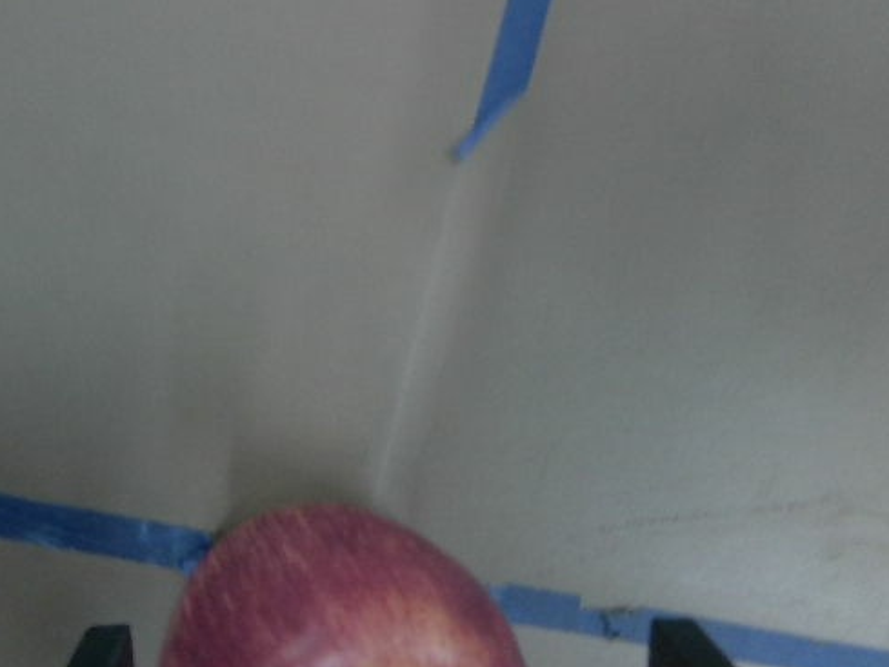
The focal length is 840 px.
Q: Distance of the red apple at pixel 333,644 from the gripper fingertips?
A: 1.2 in
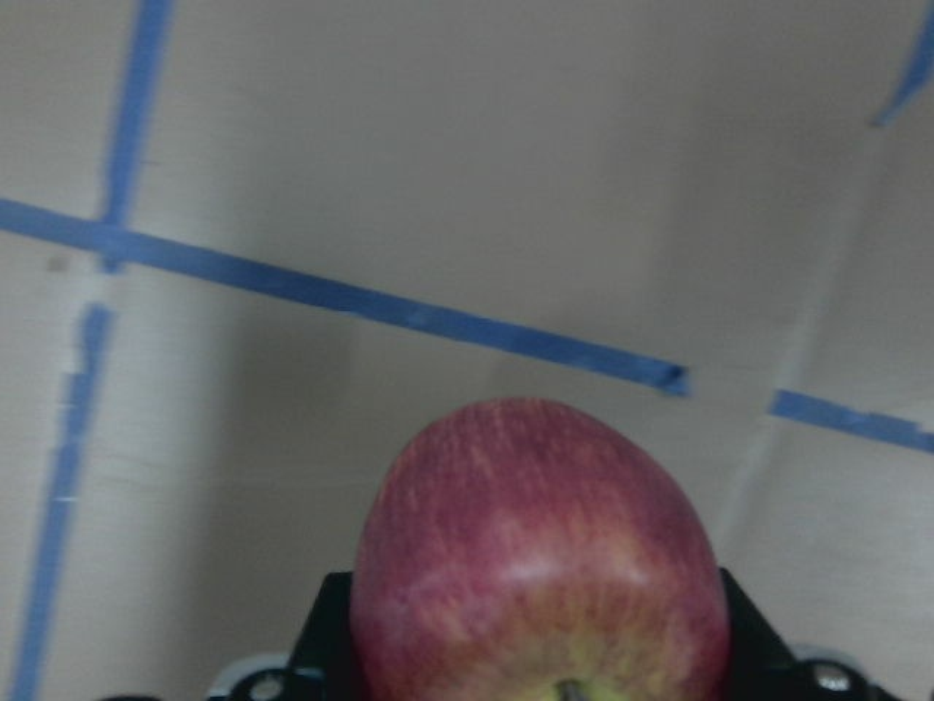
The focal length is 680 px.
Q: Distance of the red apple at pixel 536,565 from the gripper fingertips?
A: 1.6 in
